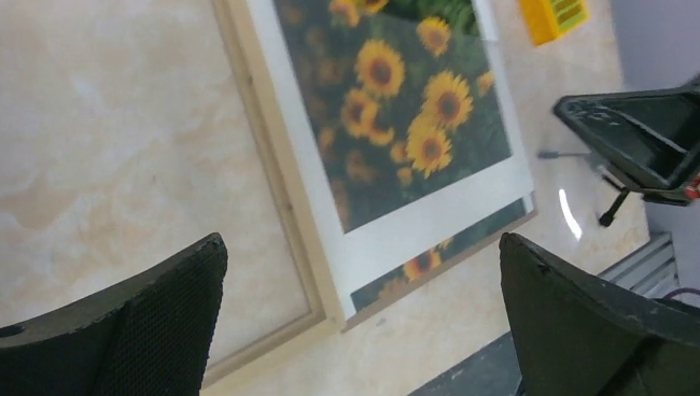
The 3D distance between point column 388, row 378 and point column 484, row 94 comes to 12.6 inches.
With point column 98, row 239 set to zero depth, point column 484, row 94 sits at 8.5 inches.
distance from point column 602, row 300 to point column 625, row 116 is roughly 9.4 inches
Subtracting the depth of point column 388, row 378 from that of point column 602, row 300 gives -13.4 inches.
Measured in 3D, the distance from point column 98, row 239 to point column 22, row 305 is 2.1 inches.
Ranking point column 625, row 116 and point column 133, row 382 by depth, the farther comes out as point column 625, row 116.
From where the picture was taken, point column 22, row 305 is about 11.1 inches away.
